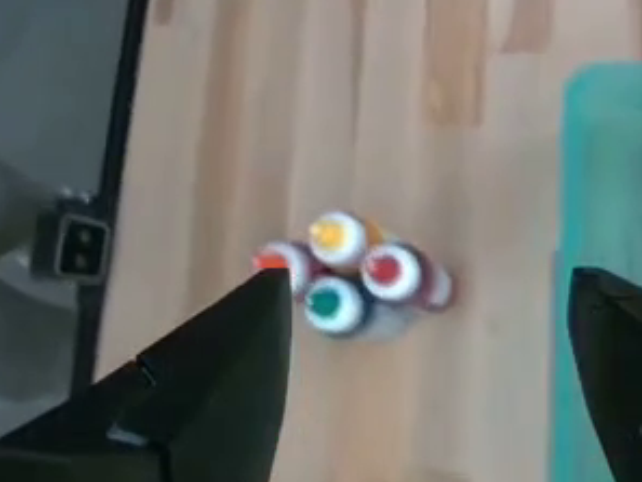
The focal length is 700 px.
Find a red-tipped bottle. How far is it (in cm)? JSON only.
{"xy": [409, 279], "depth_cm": 35.6}
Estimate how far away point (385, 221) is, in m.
0.464
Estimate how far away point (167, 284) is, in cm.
50.3
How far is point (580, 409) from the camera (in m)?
0.403
